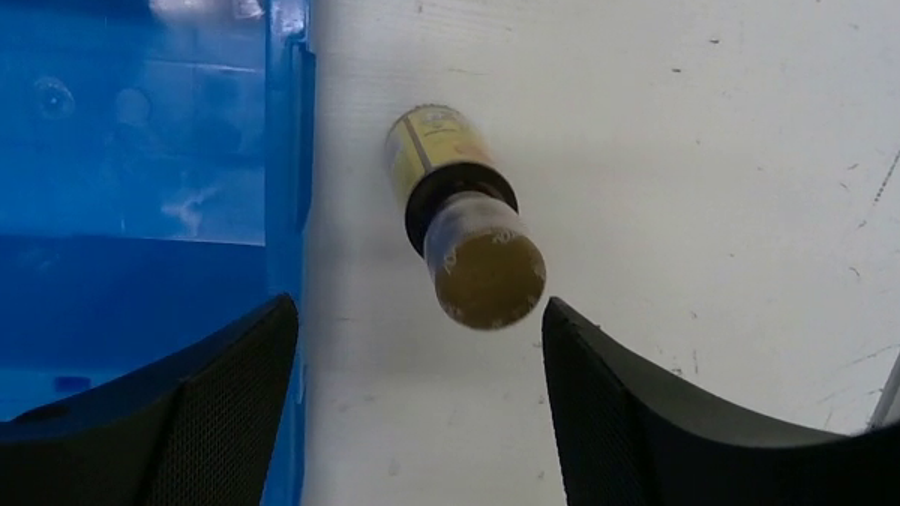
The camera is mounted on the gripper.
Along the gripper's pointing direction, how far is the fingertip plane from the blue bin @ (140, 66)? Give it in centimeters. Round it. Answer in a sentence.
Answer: Depth-wise, along the approach, the blue bin lies in front of the fingers by 14 cm.
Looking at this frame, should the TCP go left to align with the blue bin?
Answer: Yes
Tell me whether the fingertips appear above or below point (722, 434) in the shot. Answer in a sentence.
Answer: The fingertips appear above point (722, 434) in the shot.
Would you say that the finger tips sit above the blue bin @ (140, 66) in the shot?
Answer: No.
